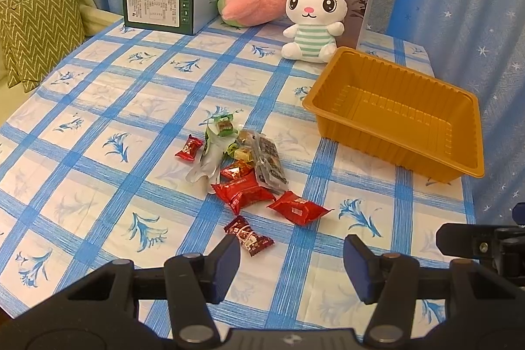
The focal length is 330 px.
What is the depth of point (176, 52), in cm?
61.7
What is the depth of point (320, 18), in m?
0.576
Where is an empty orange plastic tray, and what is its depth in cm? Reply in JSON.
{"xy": [400, 113], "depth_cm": 56.2}
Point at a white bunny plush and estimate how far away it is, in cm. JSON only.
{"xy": [313, 18], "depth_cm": 57.8}
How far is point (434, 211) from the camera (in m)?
0.427
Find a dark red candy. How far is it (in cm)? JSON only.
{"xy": [250, 234], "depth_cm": 35.3}
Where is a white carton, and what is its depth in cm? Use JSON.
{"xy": [356, 0], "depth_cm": 60.2}
